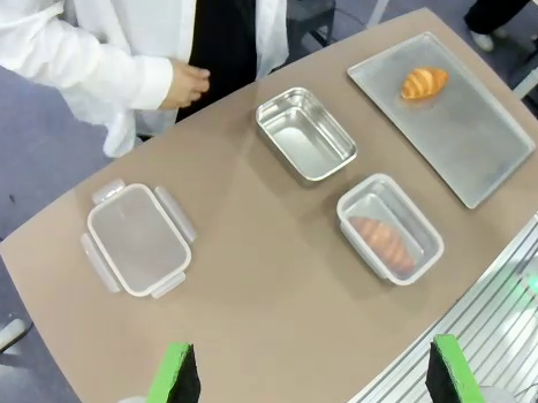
Which is the shorter object by length in real life, the tray at (460,129) or the bread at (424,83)? -> bread
The bread doesn't move. Which way, right or left, does the container at (298,129) need to travel in the image to reach it? -> right
In the wrist camera image, does the container at (298,129) need to be moved right or left to be at the tray at (460,129)? -> right
Would the container at (298,129) be narrow enough to fit between fingers spread 30 cm apart? -> Yep.
